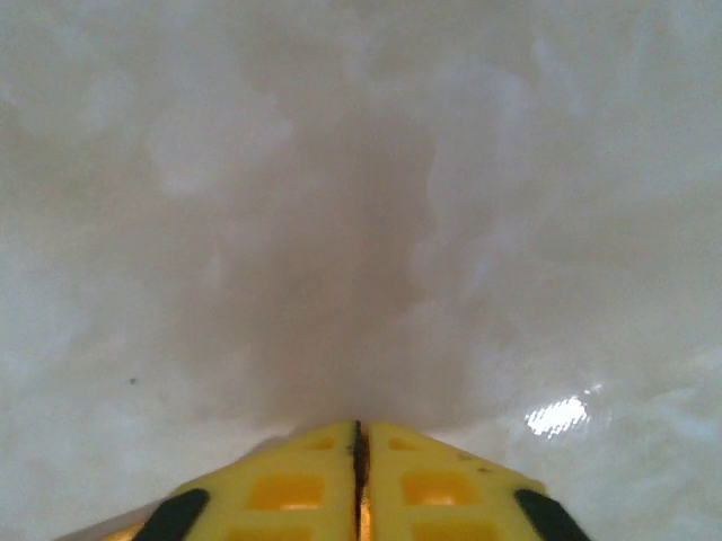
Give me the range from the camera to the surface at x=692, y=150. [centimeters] Its depth is about 8.5 centimeters.
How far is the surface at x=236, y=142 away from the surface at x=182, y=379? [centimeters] Just about 5.2 centimeters.
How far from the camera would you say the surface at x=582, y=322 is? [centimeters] It's about 9.3 centimeters away.
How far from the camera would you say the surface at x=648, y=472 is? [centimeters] Close to 10.1 centimeters.
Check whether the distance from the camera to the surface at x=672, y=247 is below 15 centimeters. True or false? true
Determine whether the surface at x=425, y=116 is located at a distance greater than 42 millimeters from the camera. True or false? true
